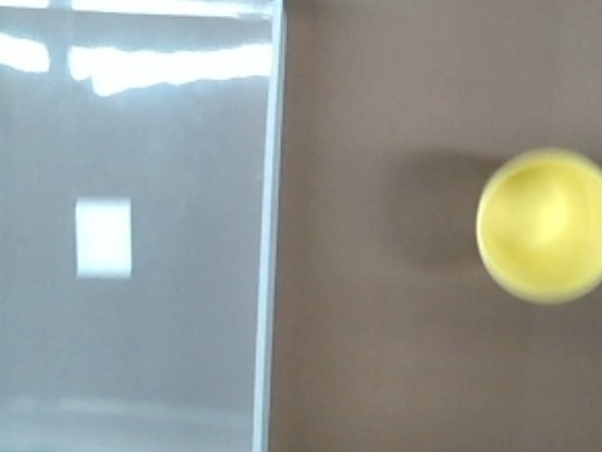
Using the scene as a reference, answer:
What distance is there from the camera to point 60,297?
1.725 ft

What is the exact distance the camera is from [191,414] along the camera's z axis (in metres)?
0.529

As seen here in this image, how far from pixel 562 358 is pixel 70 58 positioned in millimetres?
364

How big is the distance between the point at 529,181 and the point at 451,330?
108 mm

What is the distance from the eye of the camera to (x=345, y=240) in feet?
1.649

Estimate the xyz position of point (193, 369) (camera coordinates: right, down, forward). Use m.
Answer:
(-0.069, 0.093, 0.524)

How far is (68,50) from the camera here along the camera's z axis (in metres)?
0.501

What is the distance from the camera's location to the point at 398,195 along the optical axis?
0.495m

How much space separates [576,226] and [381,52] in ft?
0.519

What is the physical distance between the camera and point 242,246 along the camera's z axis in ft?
1.671

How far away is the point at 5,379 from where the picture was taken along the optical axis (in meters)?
0.538

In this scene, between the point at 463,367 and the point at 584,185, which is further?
the point at 463,367

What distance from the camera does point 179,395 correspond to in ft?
1.732

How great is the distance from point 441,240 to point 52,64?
267 millimetres

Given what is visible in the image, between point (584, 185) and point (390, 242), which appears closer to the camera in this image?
point (584, 185)

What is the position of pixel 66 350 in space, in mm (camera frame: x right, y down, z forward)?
(-152, 81, 531)

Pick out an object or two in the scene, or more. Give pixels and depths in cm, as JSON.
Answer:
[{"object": "cup", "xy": [549, 226], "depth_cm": 47.9}]
